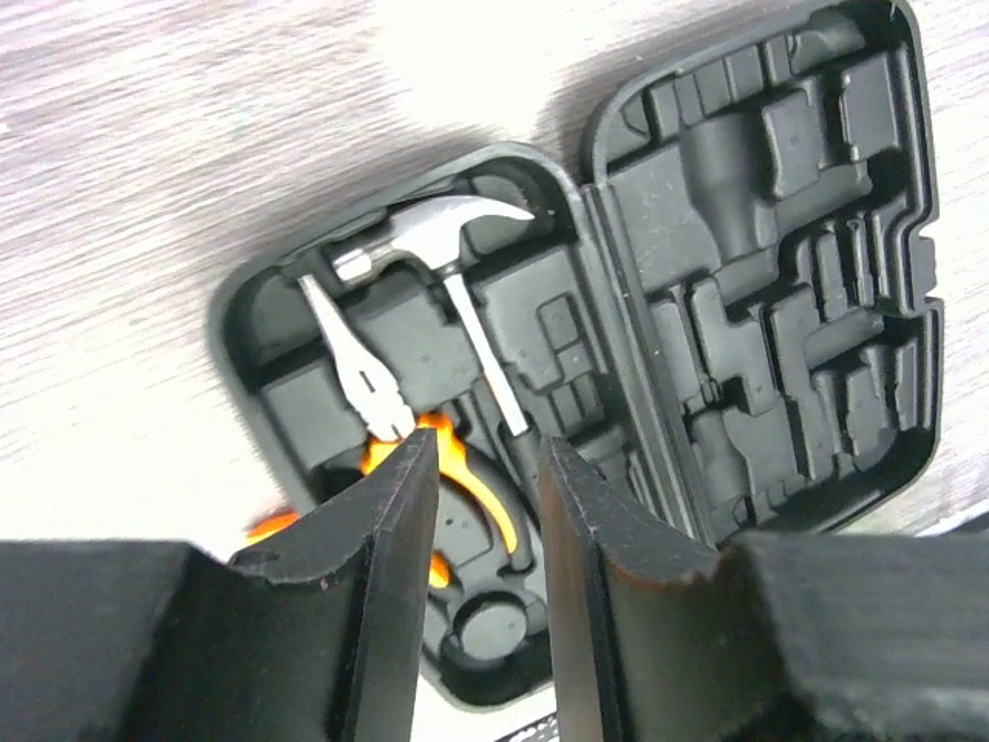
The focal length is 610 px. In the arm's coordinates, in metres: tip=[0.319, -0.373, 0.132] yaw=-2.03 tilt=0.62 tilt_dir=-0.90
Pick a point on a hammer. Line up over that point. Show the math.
Hammer: at (421, 232)
Where the gripper would land: (420, 343)
Gap right in the image ≈ 0.002 m
Gap up in the image ≈ 0.041 m
Image right, in the arm's axes = (cos(yaw), sin(yaw)) = (cos(-2.03), sin(-2.03)) = (-0.443, -0.896)
Image up, in the arm's axes = (-sin(yaw), cos(yaw)) = (0.896, -0.443)
Move = gap right · image right + gap up · image up = 0.002 · (-0.443, -0.896) + 0.041 · (0.896, -0.443) = (0.036, -0.020) m
Target = tip + move = (0.319, -0.373) + (0.036, -0.020) = (0.355, -0.393) m
Distance to move = √(0.036² + (-0.020)²) = 0.041 m
Lined up already (within 0.02 m)? 0.041 ≥ 0.02, so no
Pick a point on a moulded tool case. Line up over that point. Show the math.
Moulded tool case: at (713, 316)
Where the gripper would land: (420, 343)
Gap right in the image ≈ 0.129 m
Gap up in the image ≈ 0.003 m
Image right, in the arm's axes = (cos(yaw), sin(yaw)) = (cos(-2.03), sin(-2.03)) = (-0.443, -0.896)
Image up, in the arm's axes = (-sin(yaw), cos(yaw)) = (0.896, -0.443)
Move = gap right · image right + gap up · image up = 0.129 · (-0.443, -0.896) + 0.003 · (0.896, -0.443) = (-0.054, -0.117) m
Target = tip + move = (0.319, -0.373) + (-0.054, -0.117) = (0.265, -0.490) m
Distance to move = √((-0.054)² + (-0.117)²) = 0.129 m
Lined up already (within 0.02 m)? 0.129 ≥ 0.02, so no
